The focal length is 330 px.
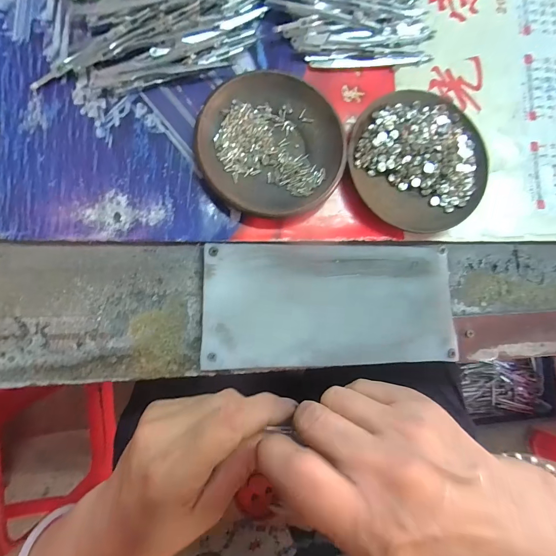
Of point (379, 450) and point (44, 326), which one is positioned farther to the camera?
point (44, 326)

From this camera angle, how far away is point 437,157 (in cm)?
26.3

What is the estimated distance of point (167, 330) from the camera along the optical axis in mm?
249

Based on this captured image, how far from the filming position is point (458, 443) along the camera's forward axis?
0.496ft

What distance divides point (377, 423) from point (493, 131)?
28.5cm

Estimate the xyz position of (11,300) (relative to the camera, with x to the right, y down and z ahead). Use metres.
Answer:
(-0.192, 0.016, 0.238)

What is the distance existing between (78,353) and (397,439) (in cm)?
22.0

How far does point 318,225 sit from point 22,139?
0.761ft

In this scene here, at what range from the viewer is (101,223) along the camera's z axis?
0.245m

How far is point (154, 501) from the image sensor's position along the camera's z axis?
15.5 centimetres

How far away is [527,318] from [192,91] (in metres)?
0.338

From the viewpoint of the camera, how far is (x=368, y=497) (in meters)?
0.133

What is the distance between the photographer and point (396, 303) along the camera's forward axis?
26.6 cm

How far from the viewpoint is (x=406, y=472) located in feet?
0.443

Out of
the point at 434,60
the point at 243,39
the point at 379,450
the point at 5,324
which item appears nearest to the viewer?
the point at 379,450

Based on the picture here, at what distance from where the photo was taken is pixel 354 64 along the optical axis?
10.94 inches

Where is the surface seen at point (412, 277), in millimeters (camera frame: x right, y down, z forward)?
(109, 0, 268)

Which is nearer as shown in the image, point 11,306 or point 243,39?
point 11,306

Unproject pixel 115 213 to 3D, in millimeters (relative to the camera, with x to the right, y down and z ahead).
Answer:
(-122, -48, 247)

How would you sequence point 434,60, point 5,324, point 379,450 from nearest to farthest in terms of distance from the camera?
point 379,450
point 5,324
point 434,60

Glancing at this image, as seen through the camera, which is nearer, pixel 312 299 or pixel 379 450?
pixel 379 450

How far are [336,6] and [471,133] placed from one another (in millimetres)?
150

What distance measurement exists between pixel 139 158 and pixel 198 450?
21.1 centimetres
